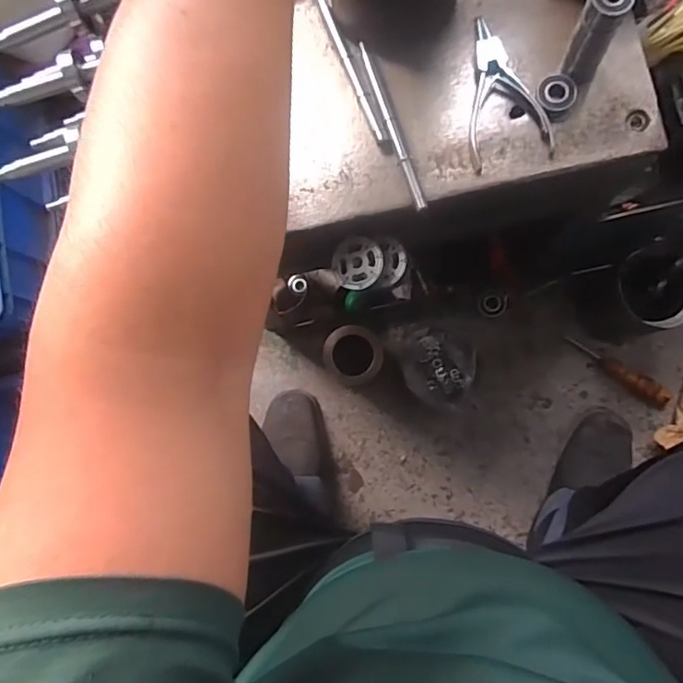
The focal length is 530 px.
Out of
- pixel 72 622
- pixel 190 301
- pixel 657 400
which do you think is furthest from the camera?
pixel 657 400

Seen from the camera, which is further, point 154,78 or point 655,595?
point 655,595

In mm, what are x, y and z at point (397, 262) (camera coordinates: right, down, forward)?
(56, -78, 524)

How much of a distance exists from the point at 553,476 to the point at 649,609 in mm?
359

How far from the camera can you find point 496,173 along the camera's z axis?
1.545 feet

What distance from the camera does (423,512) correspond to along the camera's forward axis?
2.826ft

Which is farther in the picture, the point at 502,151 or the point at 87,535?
the point at 502,151

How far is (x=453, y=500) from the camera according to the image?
0.857 metres

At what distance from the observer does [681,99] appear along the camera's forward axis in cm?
55.2

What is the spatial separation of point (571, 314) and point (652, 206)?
24.9 cm

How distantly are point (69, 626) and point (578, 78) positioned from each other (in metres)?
0.528

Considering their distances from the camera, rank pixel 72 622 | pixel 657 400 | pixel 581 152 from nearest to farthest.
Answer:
pixel 72 622, pixel 581 152, pixel 657 400

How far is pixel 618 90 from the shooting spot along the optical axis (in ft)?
1.533

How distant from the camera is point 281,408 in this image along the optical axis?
854mm

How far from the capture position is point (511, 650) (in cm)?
32.8

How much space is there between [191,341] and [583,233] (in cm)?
77.8

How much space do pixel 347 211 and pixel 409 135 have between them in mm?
88

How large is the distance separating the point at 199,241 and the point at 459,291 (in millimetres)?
727

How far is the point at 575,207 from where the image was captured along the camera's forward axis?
2.662 feet

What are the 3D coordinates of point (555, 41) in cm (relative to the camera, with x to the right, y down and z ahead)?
(19.6, -27.5, 48.7)

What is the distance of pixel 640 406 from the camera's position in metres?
0.840

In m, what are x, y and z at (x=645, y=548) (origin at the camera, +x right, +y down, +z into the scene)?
(0.279, 0.191, 0.475)

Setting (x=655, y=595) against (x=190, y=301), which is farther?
(x=655, y=595)
